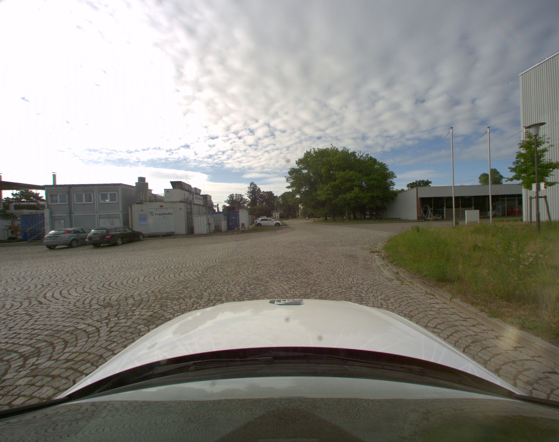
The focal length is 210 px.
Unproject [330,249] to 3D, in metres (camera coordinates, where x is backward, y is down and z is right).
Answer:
(-10.28, 1.44, 2.31)

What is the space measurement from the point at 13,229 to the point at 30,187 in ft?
18.0

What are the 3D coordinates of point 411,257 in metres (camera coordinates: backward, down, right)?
(-6.49, 1.15, 3.97)

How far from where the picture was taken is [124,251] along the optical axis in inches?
505

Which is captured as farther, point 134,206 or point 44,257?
point 134,206

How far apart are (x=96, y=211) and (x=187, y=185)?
9360 mm

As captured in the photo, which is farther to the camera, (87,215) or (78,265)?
(87,215)

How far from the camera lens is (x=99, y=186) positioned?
22.1 meters

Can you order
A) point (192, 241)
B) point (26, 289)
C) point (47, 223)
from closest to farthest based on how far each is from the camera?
point (26, 289) < point (192, 241) < point (47, 223)

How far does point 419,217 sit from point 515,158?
2281cm

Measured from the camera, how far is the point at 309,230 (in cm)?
2374

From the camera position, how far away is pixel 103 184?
22.2 m

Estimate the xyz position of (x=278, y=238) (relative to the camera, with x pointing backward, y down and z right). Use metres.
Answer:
(-15.98, 1.39, -0.40)

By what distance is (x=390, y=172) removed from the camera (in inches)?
1493

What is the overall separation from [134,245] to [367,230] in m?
19.8

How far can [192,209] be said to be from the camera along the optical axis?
24.5 metres

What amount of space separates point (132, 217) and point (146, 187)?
341 centimetres

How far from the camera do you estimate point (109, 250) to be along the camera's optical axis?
45.1 ft

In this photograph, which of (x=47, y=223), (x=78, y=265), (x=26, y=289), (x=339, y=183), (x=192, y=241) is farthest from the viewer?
(x=339, y=183)

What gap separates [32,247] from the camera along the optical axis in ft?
56.4

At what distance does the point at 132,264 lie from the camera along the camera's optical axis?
7.49 meters

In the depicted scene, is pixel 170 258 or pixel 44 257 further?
pixel 44 257

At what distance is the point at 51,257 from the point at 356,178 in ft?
118
